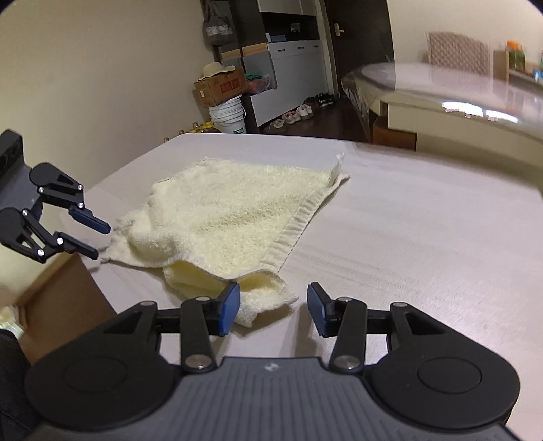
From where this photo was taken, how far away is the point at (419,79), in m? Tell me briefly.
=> Its depth is about 0.340 m.
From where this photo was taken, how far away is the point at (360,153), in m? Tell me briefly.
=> Its depth is about 0.323 m.
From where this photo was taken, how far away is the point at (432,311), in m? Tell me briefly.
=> Its depth is about 0.136 m.
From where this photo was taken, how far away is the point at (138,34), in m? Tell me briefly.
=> Its depth is about 1.289 m.
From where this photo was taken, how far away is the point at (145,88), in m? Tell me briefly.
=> Its depth is about 1.546 m.
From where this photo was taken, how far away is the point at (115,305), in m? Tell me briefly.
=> Its depth is about 0.193 m.
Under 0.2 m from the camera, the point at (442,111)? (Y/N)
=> N
